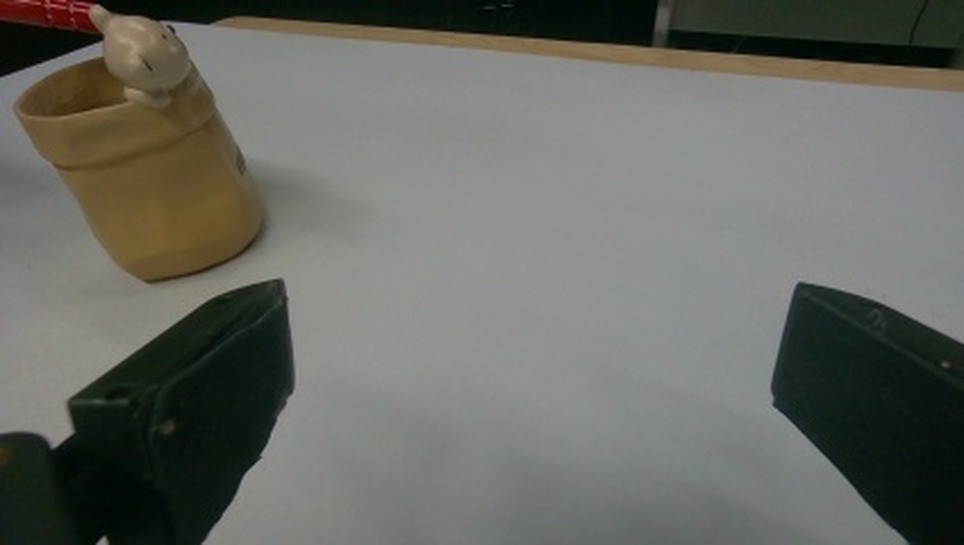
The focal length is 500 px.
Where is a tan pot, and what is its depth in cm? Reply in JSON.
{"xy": [148, 164], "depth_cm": 19.4}
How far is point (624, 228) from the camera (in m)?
0.23
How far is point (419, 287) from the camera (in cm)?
21.0
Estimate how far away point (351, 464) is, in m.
0.15
